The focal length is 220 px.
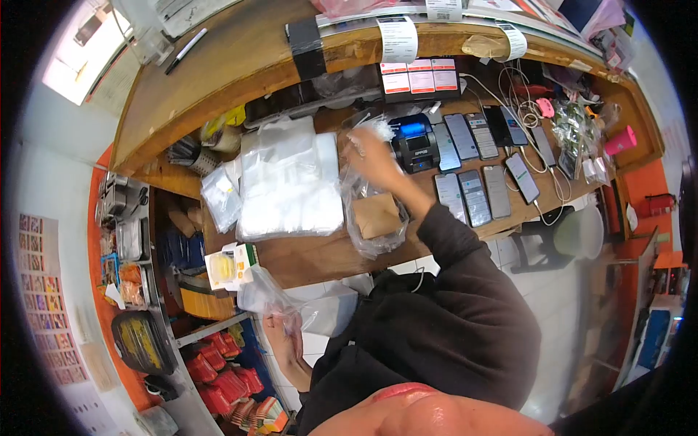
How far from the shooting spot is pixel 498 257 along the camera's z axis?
125.3cm

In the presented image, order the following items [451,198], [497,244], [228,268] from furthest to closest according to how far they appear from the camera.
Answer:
[497,244], [451,198], [228,268]

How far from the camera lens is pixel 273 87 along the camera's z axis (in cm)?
31.7

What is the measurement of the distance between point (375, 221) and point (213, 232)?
1.805ft

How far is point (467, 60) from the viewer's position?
0.663m

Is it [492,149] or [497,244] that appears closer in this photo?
[492,149]

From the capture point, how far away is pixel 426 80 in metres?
0.553

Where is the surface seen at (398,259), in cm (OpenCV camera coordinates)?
(11.8, 12.8, 59.6)

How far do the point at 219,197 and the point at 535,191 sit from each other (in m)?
1.044

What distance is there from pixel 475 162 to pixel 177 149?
0.915 m

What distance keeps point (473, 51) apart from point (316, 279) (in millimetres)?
673

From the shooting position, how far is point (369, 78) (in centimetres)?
65.0

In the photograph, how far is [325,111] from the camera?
2.242ft

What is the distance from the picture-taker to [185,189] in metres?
0.621

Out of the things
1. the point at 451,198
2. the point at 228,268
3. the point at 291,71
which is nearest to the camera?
the point at 291,71

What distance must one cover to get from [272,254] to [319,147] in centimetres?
35.1

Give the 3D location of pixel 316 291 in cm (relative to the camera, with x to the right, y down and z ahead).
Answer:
(-10.1, 21.0, 56.3)

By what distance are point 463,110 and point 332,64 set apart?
53.4cm

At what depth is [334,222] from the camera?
623mm

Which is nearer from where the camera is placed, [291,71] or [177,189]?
[291,71]

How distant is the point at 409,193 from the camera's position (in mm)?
392

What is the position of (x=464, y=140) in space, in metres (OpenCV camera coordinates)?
(0.345, -0.228, 0.620)

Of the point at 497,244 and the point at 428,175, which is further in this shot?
the point at 497,244
